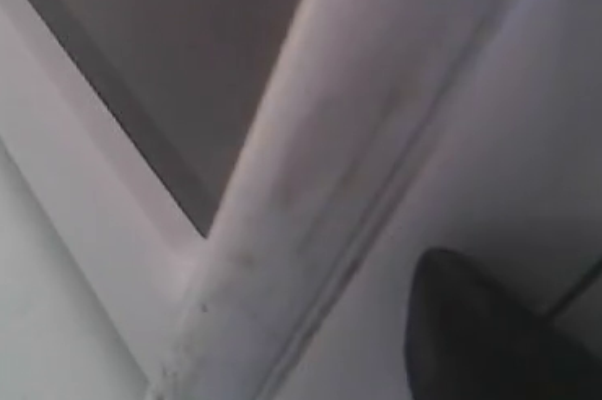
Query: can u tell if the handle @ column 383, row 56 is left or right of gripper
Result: Right
